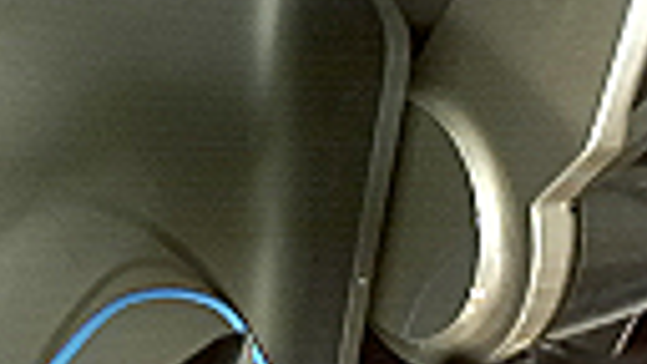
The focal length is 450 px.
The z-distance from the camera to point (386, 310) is 194 millimeters.
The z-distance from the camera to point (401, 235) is 182 millimeters.
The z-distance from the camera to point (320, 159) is 184 millimeters.
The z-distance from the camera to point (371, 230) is 182 millimeters.
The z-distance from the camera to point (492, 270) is 148 millimeters.
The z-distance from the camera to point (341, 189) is 182 millimeters.
